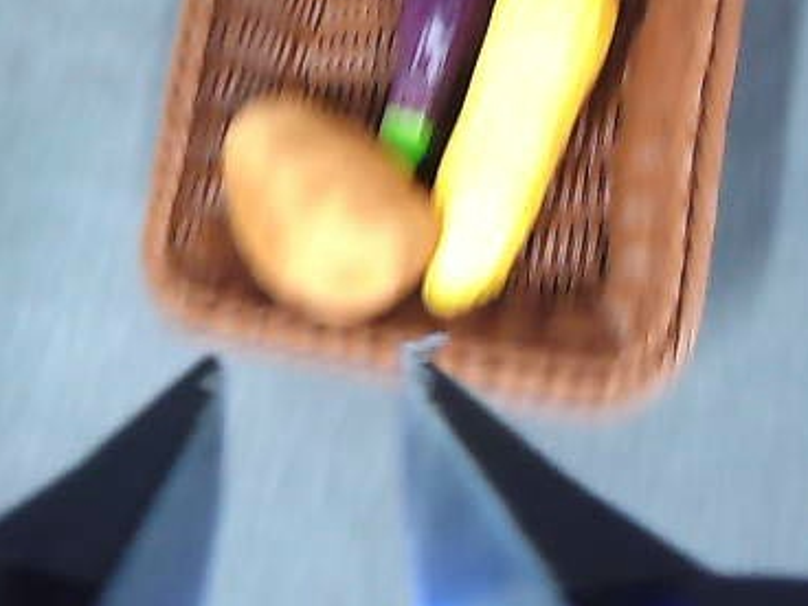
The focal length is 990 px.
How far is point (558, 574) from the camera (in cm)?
7.8
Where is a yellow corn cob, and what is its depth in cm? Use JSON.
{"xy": [558, 1], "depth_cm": 33.0}
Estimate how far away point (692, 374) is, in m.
0.353
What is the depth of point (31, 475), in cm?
43.1
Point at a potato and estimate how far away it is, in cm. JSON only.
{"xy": [334, 222], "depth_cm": 31.6}
